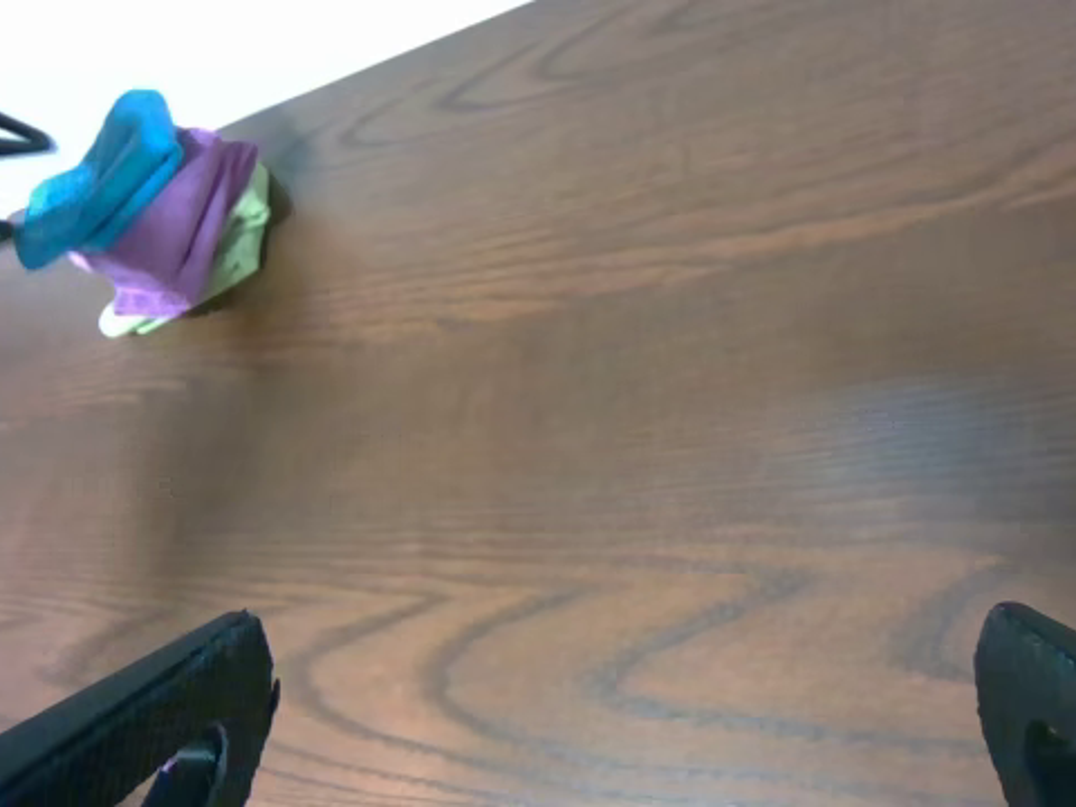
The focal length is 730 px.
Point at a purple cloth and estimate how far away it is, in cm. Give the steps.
Location: (155, 261)
Edges: (127, 315), (200, 131)
Size in the image = sqrt((200 - 127)^2 + (315 - 131)^2) = 198 px
Physical size: about 16.5 cm
Depth = focal length * physical size / size in the image = 730 * 16.5 / 198 = 60.8 cm
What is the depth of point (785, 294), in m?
0.391
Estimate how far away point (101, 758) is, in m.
0.065
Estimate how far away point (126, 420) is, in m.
0.602
